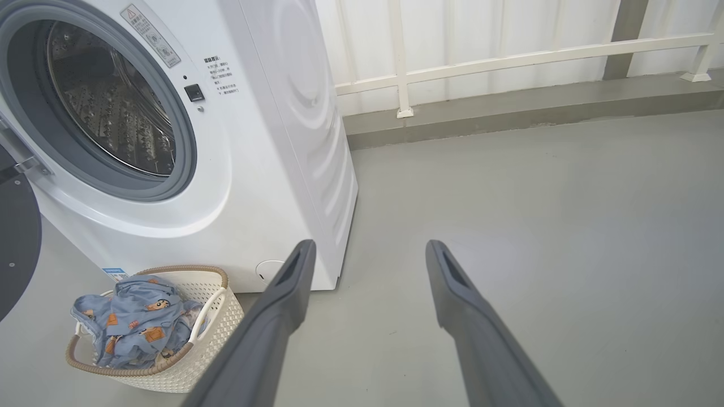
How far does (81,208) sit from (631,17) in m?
1.612

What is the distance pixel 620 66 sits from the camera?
1001 millimetres

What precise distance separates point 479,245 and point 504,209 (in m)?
0.145

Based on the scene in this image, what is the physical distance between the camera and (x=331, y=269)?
0.579 meters

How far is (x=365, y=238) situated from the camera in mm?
728

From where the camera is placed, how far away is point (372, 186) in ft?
3.015

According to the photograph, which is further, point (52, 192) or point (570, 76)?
point (570, 76)

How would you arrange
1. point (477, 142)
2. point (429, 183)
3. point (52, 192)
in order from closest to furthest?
point (52, 192)
point (429, 183)
point (477, 142)

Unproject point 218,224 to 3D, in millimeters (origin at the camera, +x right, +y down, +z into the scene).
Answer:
(-259, 42, 503)

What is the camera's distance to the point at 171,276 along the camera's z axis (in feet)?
1.954

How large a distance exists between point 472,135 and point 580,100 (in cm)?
37.8

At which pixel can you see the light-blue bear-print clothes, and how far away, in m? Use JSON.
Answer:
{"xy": [133, 319], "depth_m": 0.496}

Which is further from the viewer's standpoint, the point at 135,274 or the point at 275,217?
the point at 135,274

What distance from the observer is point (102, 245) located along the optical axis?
58.0cm

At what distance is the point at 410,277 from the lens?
598 millimetres

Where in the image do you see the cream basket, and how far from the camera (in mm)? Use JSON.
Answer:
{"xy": [214, 323], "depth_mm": 475}

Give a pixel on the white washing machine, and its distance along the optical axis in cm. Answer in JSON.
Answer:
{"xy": [272, 158], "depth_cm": 40.6}

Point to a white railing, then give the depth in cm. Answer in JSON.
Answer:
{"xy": [511, 61], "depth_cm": 99.1}

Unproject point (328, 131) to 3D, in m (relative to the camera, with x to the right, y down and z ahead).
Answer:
(-0.075, -0.159, 0.632)

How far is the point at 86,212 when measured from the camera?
531 mm

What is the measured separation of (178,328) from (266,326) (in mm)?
646
